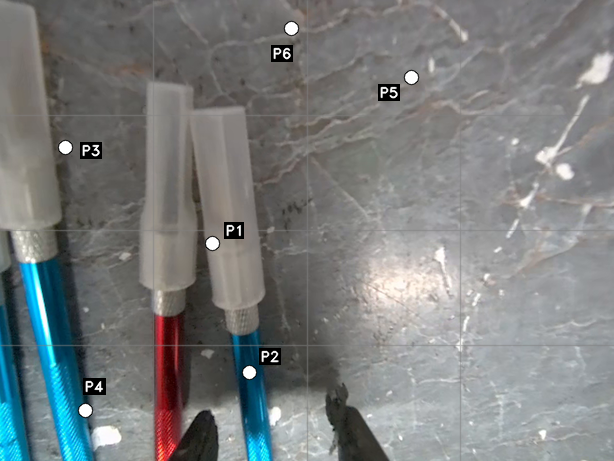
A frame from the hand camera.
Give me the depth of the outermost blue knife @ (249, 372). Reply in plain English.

Along the camera's viewing axis, the outermost blue knife @ (249, 372) is 91 millimeters out.

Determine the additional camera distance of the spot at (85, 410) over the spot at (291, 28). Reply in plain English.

The spot at (85, 410) is more remote from the camera than the spot at (291, 28) by 23 millimeters.

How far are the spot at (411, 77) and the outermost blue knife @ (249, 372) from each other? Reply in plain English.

distance from the spot at (411, 77) to the outermost blue knife @ (249, 372) is roughly 76 millimeters

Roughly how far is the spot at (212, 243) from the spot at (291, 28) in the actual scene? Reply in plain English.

Between the spot at (212, 243) and the spot at (291, 28), the distance is 46 millimeters.

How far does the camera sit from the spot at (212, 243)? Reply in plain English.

The camera is separated from the spot at (212, 243) by 80 millimeters.

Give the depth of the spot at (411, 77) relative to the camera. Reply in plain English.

The depth of the spot at (411, 77) is 76 millimeters.

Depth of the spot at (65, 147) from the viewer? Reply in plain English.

The z-distance from the camera to the spot at (65, 147) is 74 millimeters.

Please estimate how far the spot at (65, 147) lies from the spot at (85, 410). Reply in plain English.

The straight-line distance between the spot at (65, 147) and the spot at (85, 410) is 70 millimeters.

